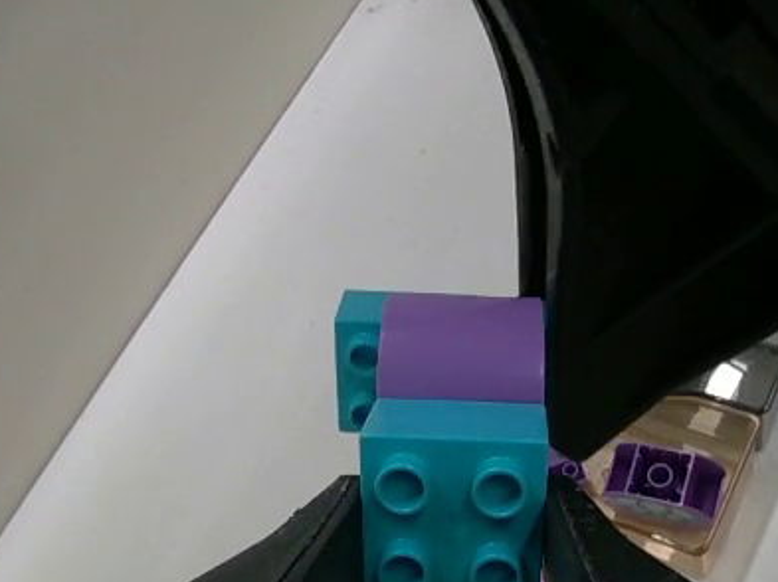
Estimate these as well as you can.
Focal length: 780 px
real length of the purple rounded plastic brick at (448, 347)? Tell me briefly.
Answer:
Roughly 31 millimeters at its longest.
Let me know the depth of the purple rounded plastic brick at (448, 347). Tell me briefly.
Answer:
Estimated at 147 millimeters.
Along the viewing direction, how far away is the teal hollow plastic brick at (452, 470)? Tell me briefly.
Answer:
About 128 millimeters.
